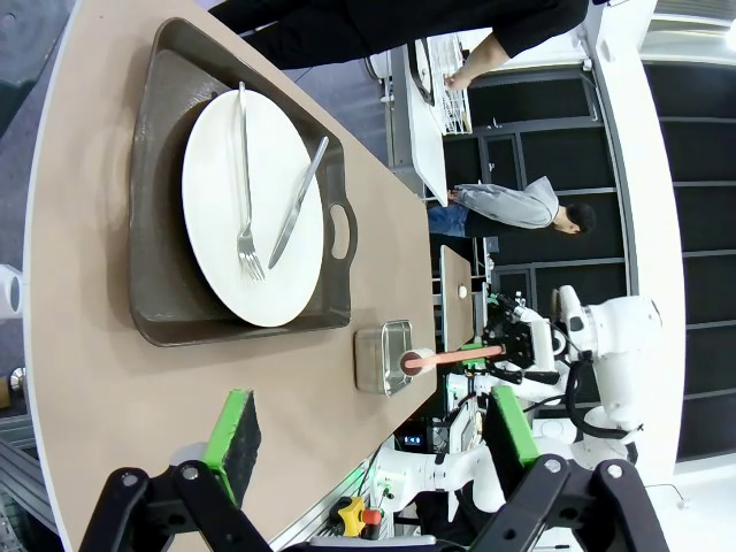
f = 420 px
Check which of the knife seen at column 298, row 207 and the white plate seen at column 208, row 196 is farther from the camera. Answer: knife
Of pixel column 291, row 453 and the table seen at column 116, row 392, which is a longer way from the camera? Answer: pixel column 291, row 453
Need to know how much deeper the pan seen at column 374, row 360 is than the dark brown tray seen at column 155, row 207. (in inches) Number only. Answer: 13.8
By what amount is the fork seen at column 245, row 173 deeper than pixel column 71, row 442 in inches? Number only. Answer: 7.4
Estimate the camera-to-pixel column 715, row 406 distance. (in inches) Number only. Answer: 117.2
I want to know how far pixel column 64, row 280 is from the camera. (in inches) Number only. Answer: 9.2
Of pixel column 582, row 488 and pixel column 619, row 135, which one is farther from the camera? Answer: pixel column 619, row 135
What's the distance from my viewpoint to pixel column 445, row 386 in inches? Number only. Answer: 82.0
